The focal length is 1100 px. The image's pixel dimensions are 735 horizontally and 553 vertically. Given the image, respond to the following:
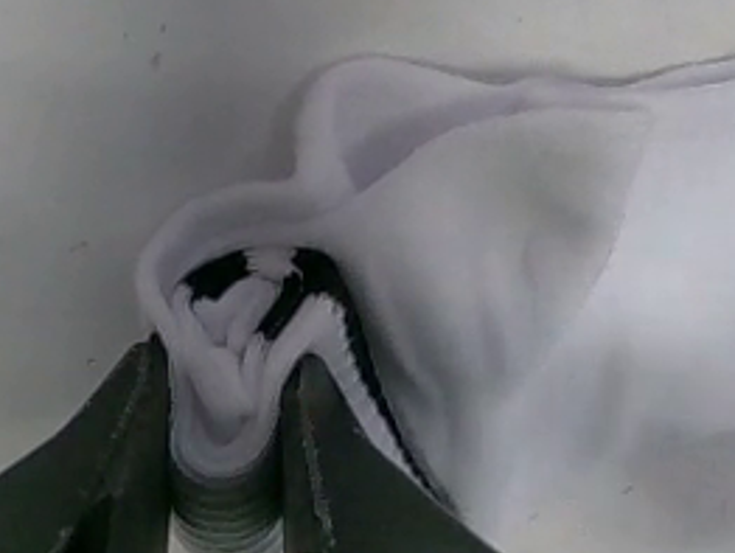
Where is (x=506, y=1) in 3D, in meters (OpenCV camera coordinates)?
(0.018, -0.037, 0.148)

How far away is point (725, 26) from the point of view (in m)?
0.165

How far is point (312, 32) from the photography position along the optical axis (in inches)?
5.51

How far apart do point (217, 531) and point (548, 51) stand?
0.083m

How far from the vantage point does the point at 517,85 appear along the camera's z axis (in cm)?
15.7

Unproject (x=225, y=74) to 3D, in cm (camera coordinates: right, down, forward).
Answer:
(-1.8, -2.6, 13.9)

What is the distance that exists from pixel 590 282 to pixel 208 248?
0.067 meters

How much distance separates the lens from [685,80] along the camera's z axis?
16.8cm

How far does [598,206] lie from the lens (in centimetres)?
17.6

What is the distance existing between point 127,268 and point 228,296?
0.015 meters

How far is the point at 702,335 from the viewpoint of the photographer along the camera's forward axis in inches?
8.08

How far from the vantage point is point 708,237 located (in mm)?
192

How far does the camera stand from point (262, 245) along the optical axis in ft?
0.510

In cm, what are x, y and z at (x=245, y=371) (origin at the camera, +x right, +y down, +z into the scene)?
(-1.7, 1.3, 15.4)

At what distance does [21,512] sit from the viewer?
0.087 meters

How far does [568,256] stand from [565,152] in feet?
0.066

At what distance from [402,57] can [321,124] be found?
0.014 meters

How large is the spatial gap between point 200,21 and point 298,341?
0.046 meters
